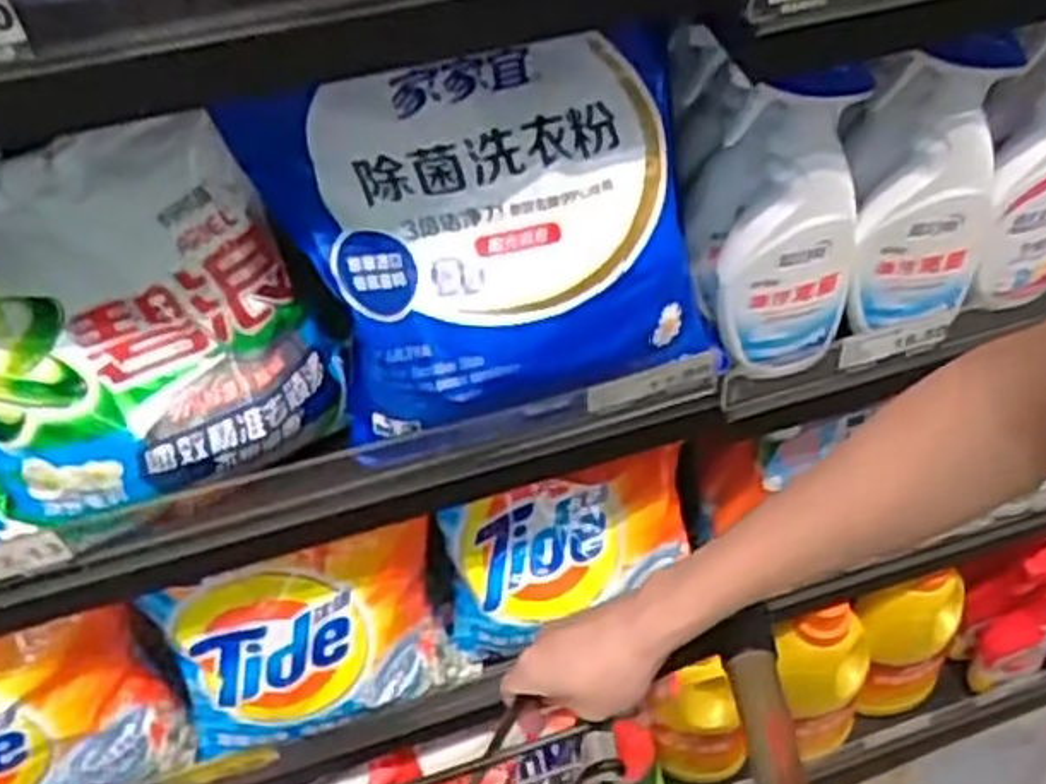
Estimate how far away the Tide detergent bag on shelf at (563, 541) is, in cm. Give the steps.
Edges: (451, 593), (685, 525)
Actual span ≈ 21.3 cm
Span in pixels = √((685 − 451)² + (593 − 525)²) = 244 px
Focal length ≈ 1090 px
Distance from the camera = focal length × actual span ÷ span in pixels = 1090 × 21.3 ÷ 244 = 95.2 cm
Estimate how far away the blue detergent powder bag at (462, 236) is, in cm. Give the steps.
Edges: (226, 143), (664, 52)
Actual span ≈ 26.9 cm
Span in pixels = √((664 − 226)² + (143 − 52)²) = 447 px
Distance from the camera = focal length × actual span ÷ span in pixels = 1090 × 26.9 ÷ 447 = 65.6 cm
